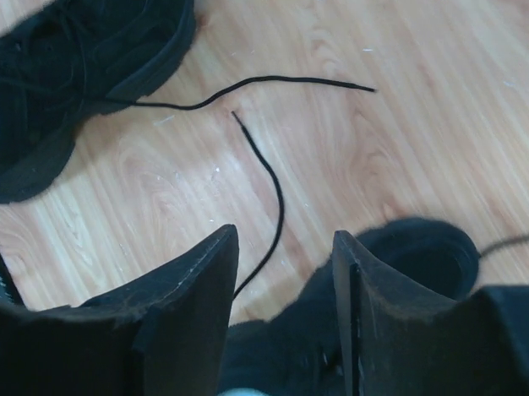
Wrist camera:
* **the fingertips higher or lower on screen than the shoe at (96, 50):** lower
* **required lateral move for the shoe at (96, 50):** left
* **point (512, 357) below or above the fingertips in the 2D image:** below
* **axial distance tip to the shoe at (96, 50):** 18cm
